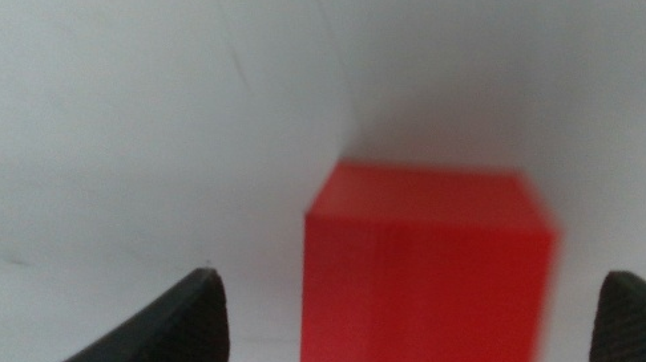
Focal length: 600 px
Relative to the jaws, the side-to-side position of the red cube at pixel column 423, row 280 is 0.4 cm to the right.
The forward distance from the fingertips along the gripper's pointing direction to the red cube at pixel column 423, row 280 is 1.5 cm.
